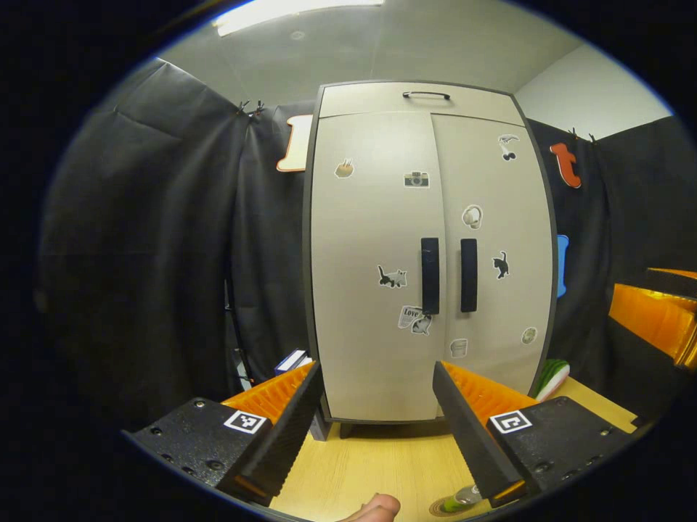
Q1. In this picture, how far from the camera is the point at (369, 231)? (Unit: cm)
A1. About 38.6cm.

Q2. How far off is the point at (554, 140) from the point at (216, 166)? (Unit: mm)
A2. Somewhere around 1384mm.

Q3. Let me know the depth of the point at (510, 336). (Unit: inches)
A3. 13.2in.

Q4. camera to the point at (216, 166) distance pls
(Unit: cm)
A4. Close to 66.6cm.

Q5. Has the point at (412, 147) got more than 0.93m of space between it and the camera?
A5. No

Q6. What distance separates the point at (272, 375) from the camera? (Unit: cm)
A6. The depth is 80.7cm.

